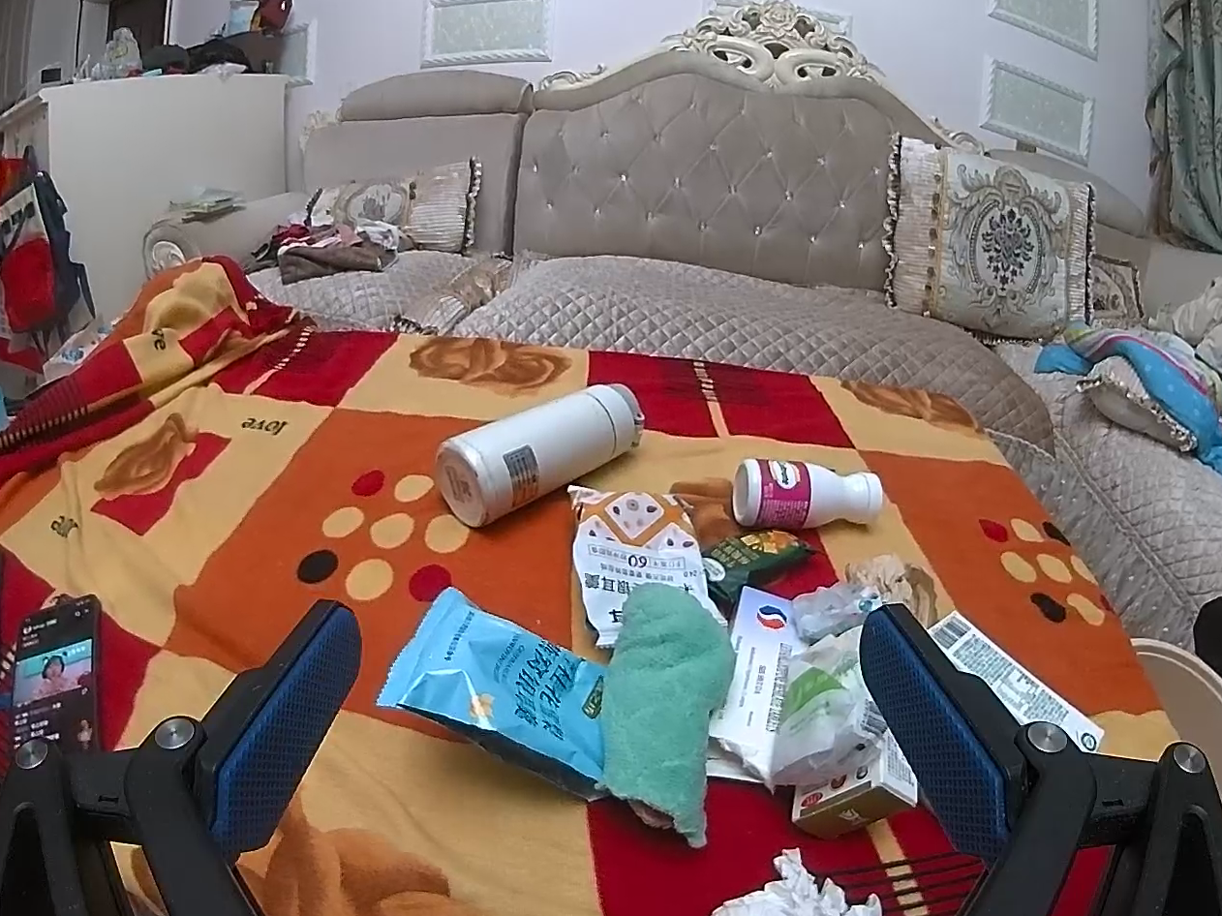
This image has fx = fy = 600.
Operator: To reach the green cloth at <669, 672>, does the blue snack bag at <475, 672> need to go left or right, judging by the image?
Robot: right
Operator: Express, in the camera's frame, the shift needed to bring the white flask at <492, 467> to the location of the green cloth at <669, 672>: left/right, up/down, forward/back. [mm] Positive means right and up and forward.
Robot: [103, -87, -130]
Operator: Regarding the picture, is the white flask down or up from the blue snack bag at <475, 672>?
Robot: up
